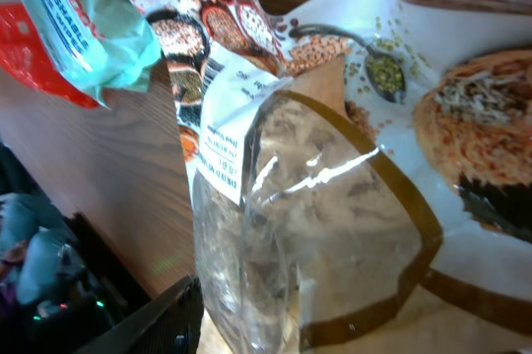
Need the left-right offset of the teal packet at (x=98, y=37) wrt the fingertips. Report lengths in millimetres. The left/right gap between the gripper fingers and the teal packet at (x=98, y=37) measures 87 mm left.
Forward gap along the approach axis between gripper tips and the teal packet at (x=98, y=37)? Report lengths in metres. Counting only the direction the gripper points, the teal packet at (x=98, y=37) is ahead of the jaw tips by 0.079 m.
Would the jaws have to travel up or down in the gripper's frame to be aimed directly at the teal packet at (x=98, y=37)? For pointing at the teal packet at (x=98, y=37), the required vertical shift in the gripper's frame is up.
